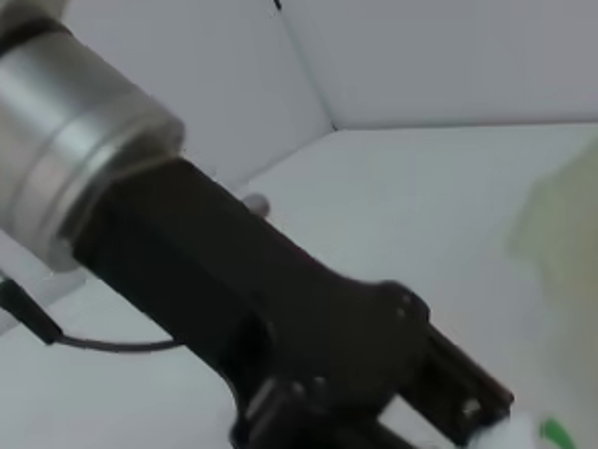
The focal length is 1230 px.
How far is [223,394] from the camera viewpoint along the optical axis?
66.4 centimetres

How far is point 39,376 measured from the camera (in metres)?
0.83

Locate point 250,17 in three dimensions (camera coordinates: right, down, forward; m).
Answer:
(-0.041, -0.174, 1.048)

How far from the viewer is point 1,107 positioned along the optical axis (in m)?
0.34

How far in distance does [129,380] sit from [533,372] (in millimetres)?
301

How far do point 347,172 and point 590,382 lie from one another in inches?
18.77

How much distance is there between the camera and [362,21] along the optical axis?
3.161 feet

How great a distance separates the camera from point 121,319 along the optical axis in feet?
2.84

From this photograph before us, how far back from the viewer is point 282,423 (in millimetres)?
297

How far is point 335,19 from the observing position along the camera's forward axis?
99.2 cm

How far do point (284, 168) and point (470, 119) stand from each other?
0.20 m

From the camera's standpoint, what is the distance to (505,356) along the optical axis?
0.56 metres

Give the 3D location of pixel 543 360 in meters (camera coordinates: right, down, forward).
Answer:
(0.108, 0.060, 0.537)

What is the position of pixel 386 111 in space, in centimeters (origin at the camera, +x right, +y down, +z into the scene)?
(7.2, -9.3, 100.9)

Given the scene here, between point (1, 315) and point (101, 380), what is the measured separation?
9.17 inches

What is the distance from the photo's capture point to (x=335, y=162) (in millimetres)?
998

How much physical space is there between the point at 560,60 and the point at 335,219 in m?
0.19

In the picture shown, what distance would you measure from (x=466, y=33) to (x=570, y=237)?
32.5cm
